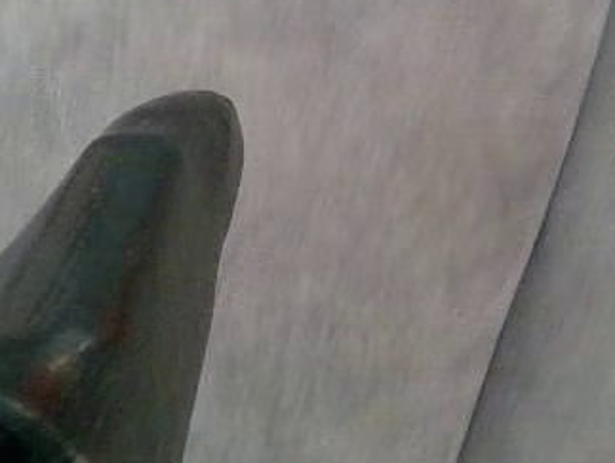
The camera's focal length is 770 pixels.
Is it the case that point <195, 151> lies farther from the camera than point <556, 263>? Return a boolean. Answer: False
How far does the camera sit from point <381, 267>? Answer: 25.5cm.
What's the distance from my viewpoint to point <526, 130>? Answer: It's 25.5cm away.
